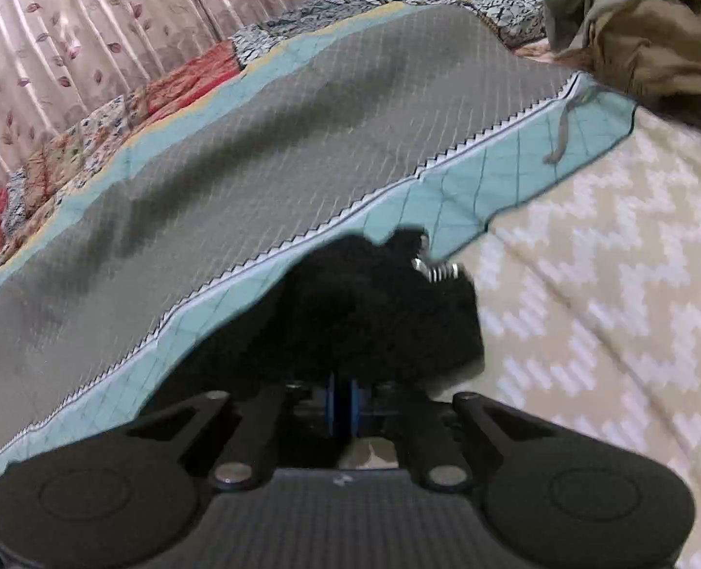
Please determine how far apart pixel <145, 19> and the bedspread at pixel <212, 175> are.
80.7 cm
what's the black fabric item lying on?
It's lying on the patterned bedding, partly over the light teal border and the cream zigzag fabric.
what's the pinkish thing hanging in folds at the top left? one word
Curtain
How far back from the lens is the bedspread at pixel <212, 175>?
30.9 cm
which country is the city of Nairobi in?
Nairobi is in Kenya.
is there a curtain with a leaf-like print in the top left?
Yes, a pinkish curtain with small dark reddish leaf shapes hangs there.
